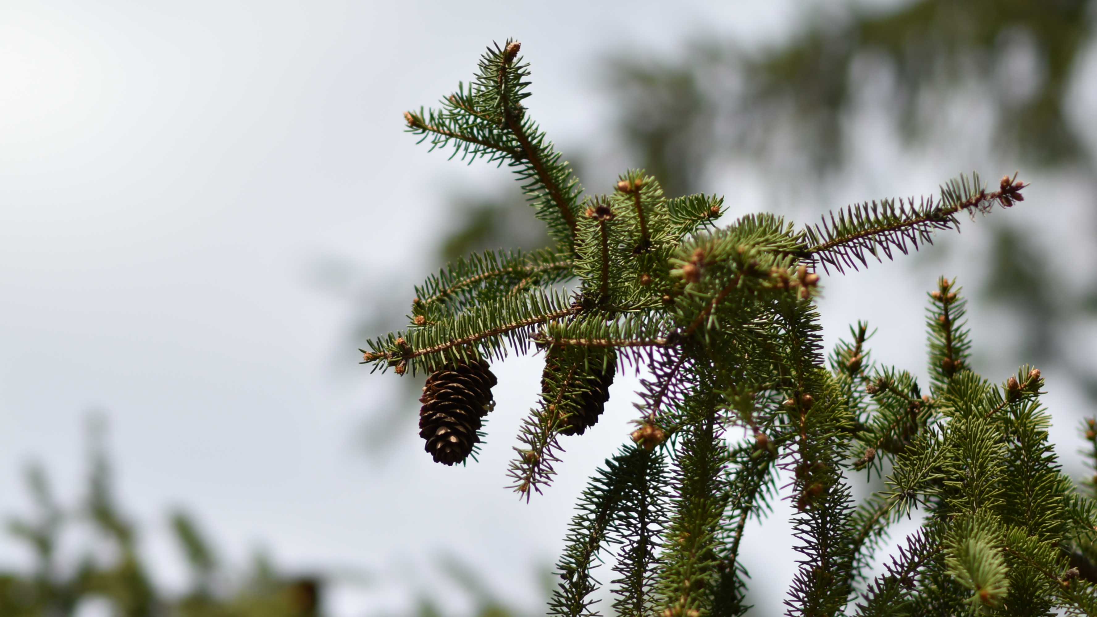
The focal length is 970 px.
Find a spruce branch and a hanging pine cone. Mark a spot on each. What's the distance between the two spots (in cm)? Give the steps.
Spruce branch: pixel (901, 223), depth ≈ 41.5 cm
Hanging pine cone: pixel (455, 409), depth ≈ 42.3 cm
Offset in the image plane ≈ 20.8 cm
Depth offset = 42.3 − 41.5 = 0.8 cm
Distance = √(offset in the image plane² + depth offset²) = √(20.8² + 0.8²) = 20.8 cm
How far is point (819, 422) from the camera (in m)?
0.398
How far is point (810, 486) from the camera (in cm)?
38.9
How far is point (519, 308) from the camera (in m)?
0.417
